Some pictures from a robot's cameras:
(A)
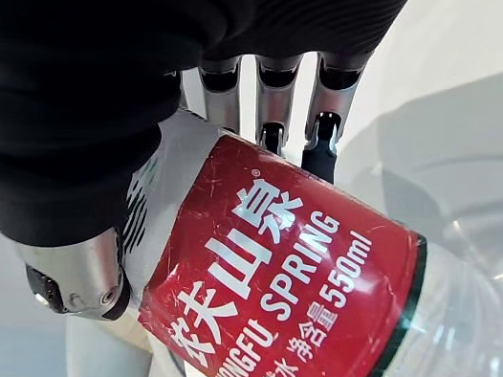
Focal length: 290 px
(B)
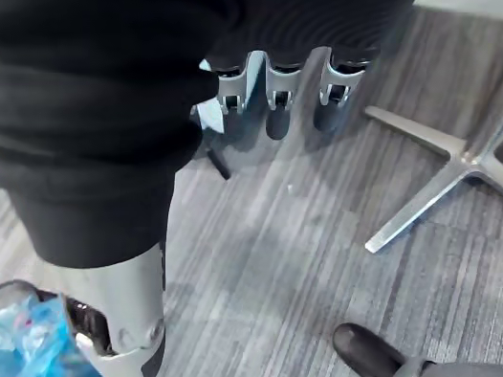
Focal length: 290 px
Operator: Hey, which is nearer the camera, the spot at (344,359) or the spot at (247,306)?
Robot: the spot at (344,359)
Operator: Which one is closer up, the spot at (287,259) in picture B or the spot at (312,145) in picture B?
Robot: the spot at (287,259) in picture B
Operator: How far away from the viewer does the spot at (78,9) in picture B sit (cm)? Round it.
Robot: 3 centimeters
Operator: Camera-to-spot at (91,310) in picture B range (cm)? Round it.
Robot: 6 centimeters
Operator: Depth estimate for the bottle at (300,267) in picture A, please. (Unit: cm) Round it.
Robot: 8 centimeters
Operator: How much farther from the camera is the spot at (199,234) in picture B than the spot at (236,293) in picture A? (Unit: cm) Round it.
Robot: 62 centimeters
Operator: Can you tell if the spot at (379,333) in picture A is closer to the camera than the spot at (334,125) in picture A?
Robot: yes
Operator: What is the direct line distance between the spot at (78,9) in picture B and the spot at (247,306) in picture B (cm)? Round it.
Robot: 62 centimeters
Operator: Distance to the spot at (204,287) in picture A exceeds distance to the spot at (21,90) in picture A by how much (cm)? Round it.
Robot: 3 centimeters
